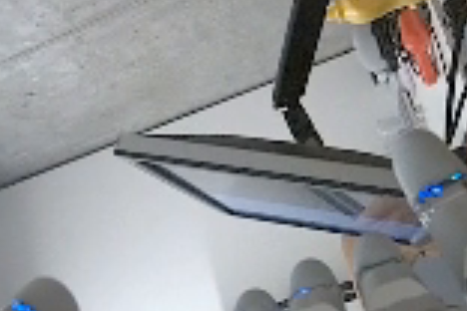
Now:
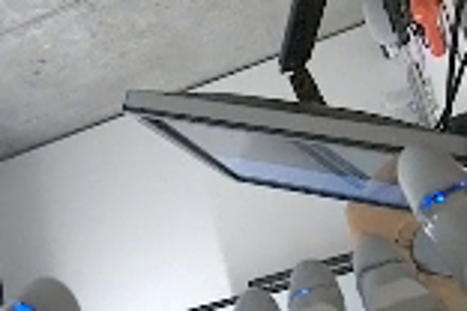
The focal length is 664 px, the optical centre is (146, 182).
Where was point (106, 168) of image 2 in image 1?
[97, 200]
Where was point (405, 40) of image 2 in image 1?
[395, 67]
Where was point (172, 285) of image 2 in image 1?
out of view
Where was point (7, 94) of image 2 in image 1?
out of view
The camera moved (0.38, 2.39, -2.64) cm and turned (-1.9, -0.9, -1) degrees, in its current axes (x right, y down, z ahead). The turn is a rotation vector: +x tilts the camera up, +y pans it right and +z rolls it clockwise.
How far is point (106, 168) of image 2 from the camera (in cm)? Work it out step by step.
In image 1: (97, 200)
Lens distortion: small
With the camera's turn undone = (97, 200) rotated by (1.9, 0.9, 1) degrees = (107, 177)
Disparity in y = 177 - 168 = 9 px, too small to triangulate
Depth ≈ 256.4 cm
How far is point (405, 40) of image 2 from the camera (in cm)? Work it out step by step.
In image 1: (395, 67)
Lens distortion: small, but non-square pixels can throw off triangulation
Depth ≈ 203.2 cm
